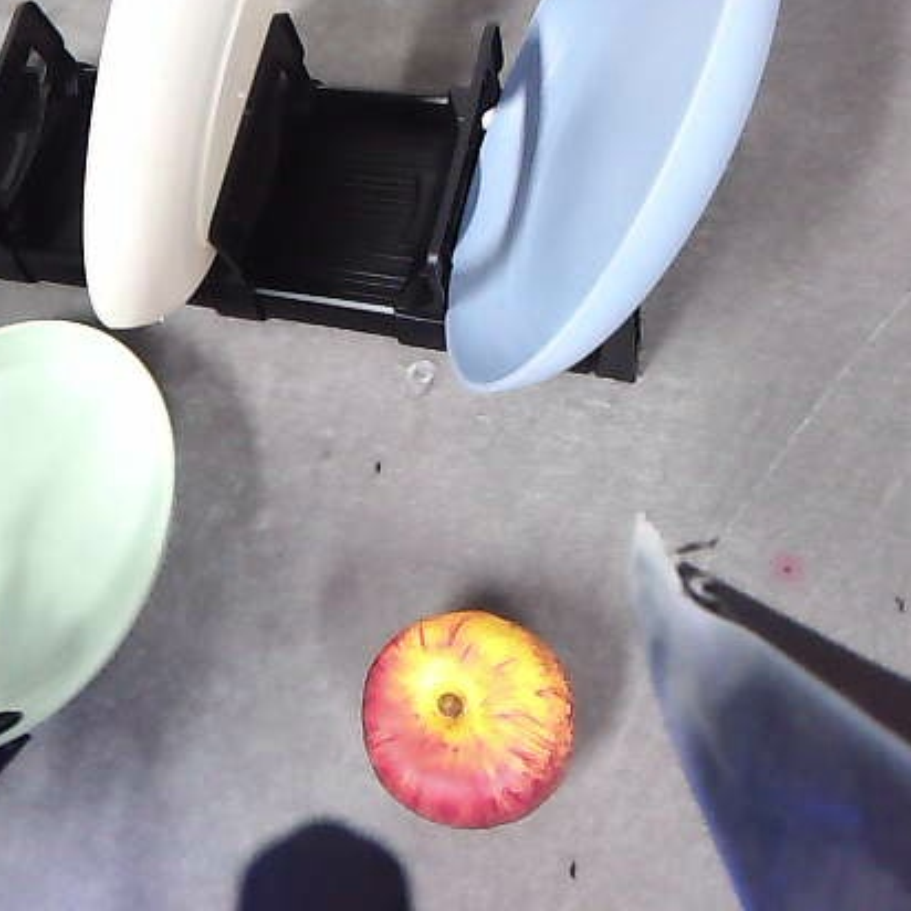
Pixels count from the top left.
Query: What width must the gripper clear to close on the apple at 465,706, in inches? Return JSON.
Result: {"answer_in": 2.7}
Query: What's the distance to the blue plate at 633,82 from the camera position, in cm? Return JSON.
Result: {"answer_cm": 34.8}
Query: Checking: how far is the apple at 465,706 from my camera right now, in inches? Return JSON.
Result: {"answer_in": 12.9}
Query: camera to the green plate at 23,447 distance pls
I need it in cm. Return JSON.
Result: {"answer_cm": 47.1}
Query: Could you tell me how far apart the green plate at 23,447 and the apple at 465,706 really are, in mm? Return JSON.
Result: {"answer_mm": 247}
